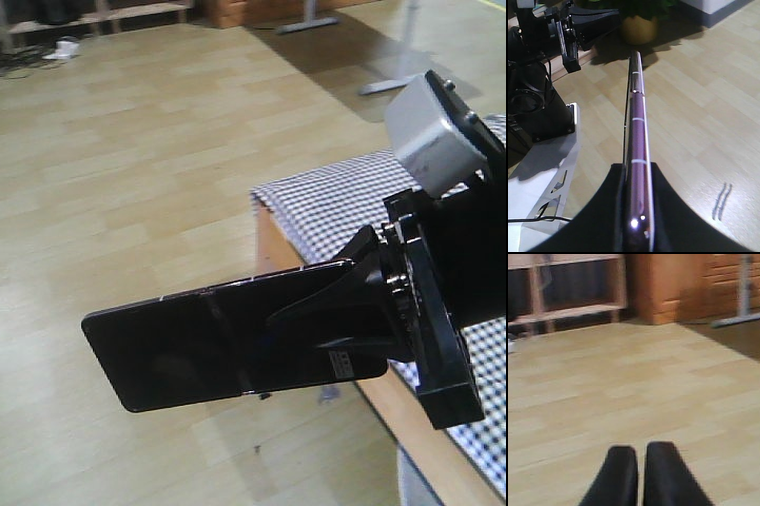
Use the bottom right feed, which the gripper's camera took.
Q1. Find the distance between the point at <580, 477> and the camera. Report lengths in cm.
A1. around 195.4 centimetres

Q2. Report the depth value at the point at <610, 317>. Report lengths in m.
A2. around 3.911 metres

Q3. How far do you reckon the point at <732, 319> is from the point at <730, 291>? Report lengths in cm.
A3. around 34.0 centimetres

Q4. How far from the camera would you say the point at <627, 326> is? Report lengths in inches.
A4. around 145.9 inches

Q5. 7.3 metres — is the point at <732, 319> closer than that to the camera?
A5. yep

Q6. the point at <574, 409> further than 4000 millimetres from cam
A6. nope

